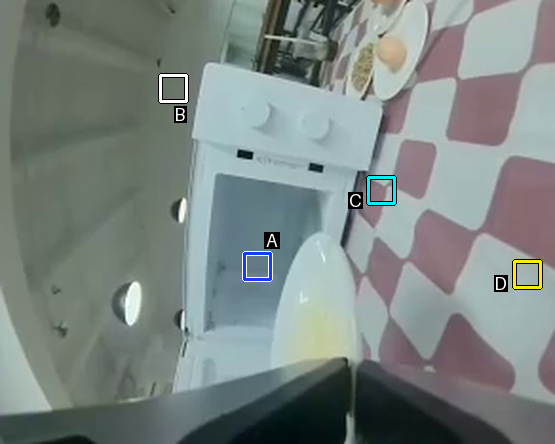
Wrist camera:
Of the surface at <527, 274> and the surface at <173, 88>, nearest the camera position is the surface at <527, 274>.
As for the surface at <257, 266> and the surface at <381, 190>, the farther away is the surface at <257, 266>.
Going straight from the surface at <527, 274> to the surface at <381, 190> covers 242 millimeters.
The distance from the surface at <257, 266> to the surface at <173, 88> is 5135 millimeters.
